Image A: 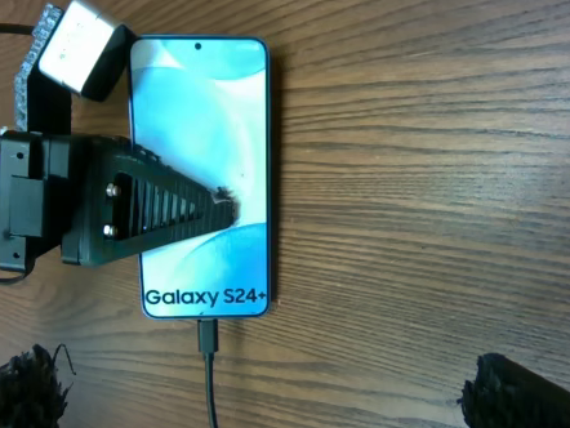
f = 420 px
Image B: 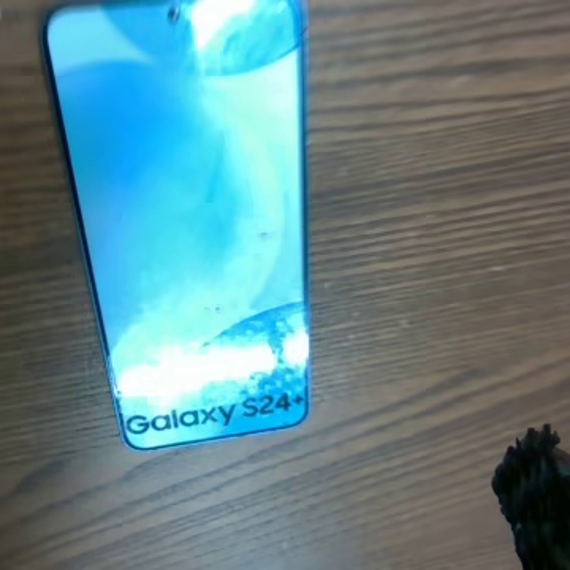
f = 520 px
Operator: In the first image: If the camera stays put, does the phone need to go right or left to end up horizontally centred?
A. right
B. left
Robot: A
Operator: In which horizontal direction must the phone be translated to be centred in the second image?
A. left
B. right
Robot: B
